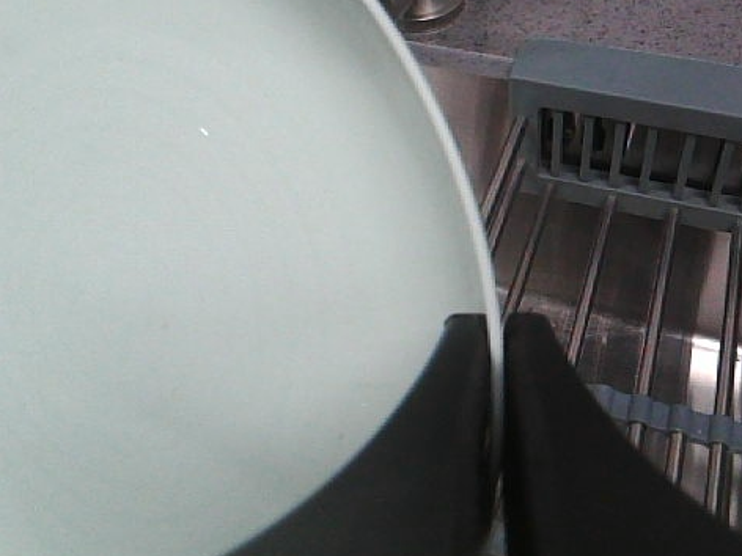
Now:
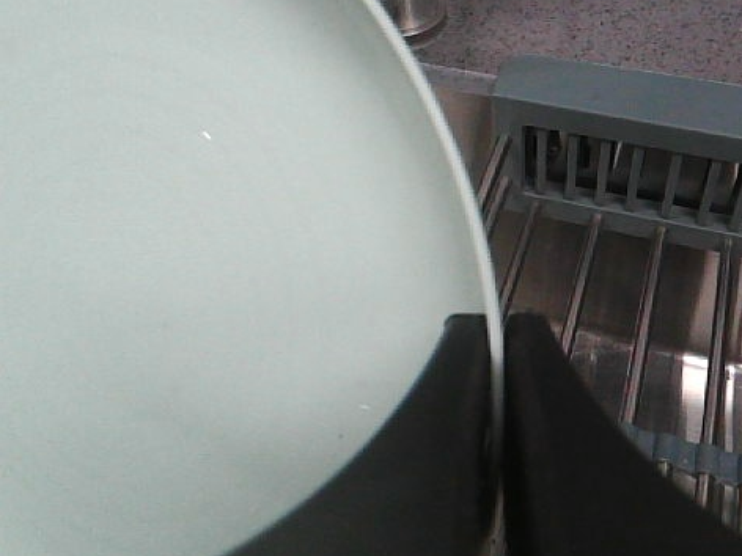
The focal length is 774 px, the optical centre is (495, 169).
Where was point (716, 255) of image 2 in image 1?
[727, 236]
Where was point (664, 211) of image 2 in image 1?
[676, 192]
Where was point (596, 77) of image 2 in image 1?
[612, 60]
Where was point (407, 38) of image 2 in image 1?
[423, 25]
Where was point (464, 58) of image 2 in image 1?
[482, 42]
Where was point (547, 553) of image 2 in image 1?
on the gripper
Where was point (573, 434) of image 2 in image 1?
on the gripper
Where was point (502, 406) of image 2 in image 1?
on the gripper
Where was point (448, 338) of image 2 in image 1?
on the gripper
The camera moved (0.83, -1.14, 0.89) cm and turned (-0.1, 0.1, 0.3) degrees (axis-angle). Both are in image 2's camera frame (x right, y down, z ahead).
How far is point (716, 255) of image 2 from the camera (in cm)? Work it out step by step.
Match in image 1: (727, 236)
Lens distortion: small
With the camera's turn undone = (727, 236) rotated by (0.1, -0.1, -0.3) degrees = (726, 233)
Disparity in y = 233 − 255 = -22 px
Pixels from centre = 233 − 169 = 64 px
Depth = (focal length × move down − pixels from centre × move ahead) ÷ disparity = (774 × (-1.14) − 64 × 0.89) ÷ (-22) = (-882.36 − 56.96) ÷ (-22) = -939.32 ÷ (-22) = 42.7 cm
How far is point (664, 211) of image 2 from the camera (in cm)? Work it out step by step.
Match in image 1: (676, 192)
Lens distortion: small
With the camera's turn undone = (676, 192) rotated by (0.1, -0.1, -0.3) degrees = (675, 190)
Disparity in y = 190 − 211 = -21 px
Pixels from centre = 190 − 169 = 21 px
Depth = (focal length × move down − pixels from centre × move ahead) ÷ disparity = (774 × (-1.14) − 21 × 0.89) ÷ (-21) = (-882.36 − 18.69) ÷ (-21) = -901.05 ÷ (-21) = 42.9 cm
